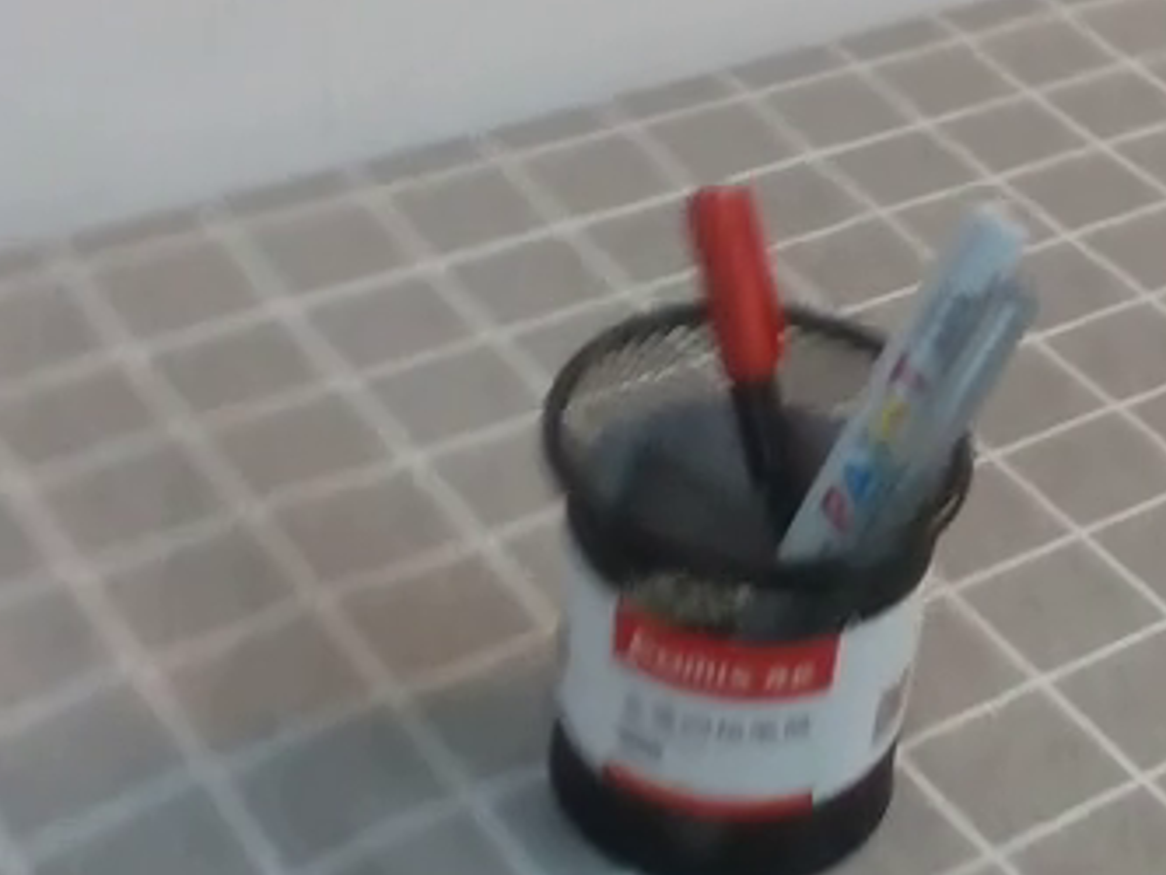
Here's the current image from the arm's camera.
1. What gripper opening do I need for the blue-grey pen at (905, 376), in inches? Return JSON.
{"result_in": 0.9}
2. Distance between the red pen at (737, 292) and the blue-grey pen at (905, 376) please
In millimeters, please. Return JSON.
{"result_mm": 43}
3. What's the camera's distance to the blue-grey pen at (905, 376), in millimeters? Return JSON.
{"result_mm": 435}
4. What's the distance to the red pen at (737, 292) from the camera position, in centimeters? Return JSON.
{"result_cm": 45.0}
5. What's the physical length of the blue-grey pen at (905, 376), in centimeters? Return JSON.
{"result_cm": 7.6}
